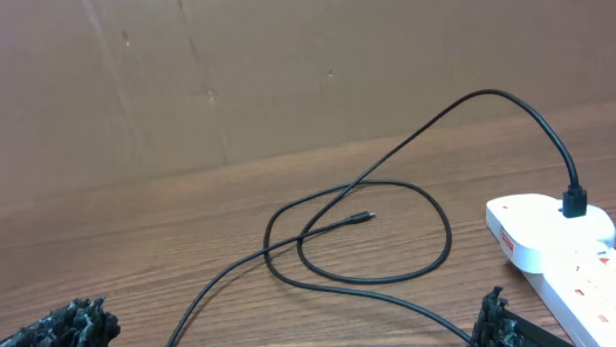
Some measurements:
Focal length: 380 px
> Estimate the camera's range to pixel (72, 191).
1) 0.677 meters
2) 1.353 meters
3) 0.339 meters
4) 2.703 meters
1
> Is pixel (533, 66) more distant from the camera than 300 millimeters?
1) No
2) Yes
2
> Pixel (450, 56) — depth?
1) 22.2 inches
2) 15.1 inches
1
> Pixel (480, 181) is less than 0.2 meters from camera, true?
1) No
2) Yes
1
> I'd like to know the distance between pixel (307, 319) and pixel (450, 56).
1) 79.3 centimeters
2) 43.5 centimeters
2
